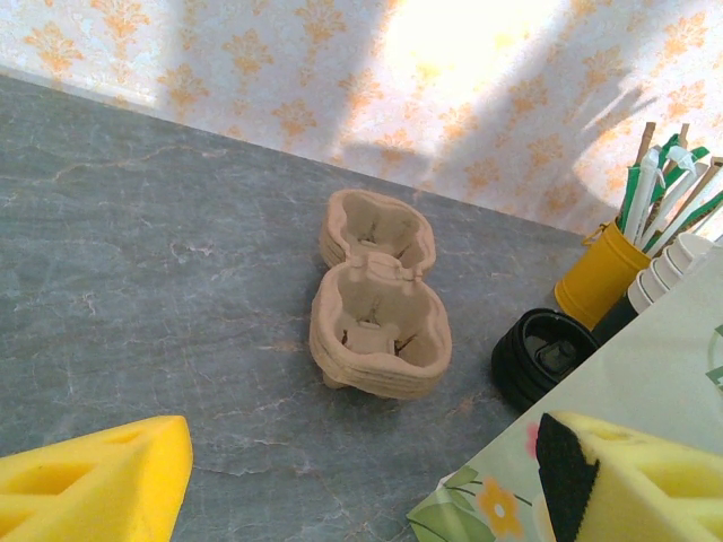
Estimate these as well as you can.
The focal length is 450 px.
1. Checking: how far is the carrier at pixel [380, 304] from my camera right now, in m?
0.377 m.
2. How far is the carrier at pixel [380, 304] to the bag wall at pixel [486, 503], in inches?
7.0 in.
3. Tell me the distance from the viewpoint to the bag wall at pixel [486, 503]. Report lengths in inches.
9.2 in.
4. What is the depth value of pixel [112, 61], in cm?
52.5 cm.
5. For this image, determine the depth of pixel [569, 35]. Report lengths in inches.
21.1 in.
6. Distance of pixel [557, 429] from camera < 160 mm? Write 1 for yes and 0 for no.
1
